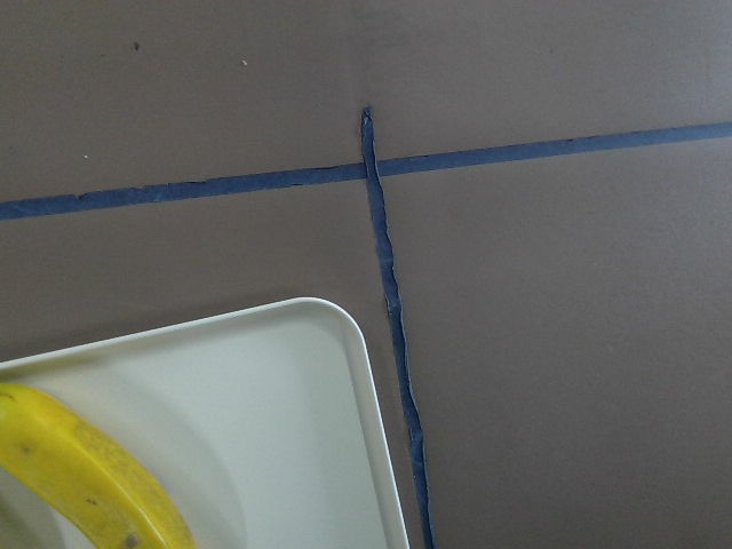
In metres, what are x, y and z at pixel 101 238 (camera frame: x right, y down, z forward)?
(-0.148, -0.022, 0.296)

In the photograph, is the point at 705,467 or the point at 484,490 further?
the point at 705,467

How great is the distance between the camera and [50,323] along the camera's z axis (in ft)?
0.946

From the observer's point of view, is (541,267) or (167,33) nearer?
(167,33)

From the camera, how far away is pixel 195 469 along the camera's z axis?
29.7 centimetres

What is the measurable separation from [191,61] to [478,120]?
0.588 ft

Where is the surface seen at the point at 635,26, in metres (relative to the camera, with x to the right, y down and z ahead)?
(0.188, -0.175, 0.370)

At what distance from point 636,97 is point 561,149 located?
0.232 ft

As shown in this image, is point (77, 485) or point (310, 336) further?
point (310, 336)

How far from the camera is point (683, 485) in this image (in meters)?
0.358

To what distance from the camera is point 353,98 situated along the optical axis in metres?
0.328

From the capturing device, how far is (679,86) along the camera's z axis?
374 millimetres

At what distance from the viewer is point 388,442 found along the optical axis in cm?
32.0

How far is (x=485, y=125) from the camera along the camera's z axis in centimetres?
34.4

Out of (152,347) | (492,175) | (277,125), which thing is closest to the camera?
(152,347)

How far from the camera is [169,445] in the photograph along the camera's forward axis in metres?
0.295

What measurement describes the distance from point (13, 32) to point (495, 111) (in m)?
0.286

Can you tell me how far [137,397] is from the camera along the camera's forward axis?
0.963 feet

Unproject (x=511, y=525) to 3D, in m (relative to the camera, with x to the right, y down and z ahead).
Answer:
(0.091, 0.155, 0.333)

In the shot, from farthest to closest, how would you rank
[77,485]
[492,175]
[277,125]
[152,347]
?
1. [492,175]
2. [277,125]
3. [152,347]
4. [77,485]

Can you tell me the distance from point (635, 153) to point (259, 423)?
304 millimetres

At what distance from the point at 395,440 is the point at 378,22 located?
0.259 m

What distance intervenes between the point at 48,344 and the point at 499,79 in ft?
1.029
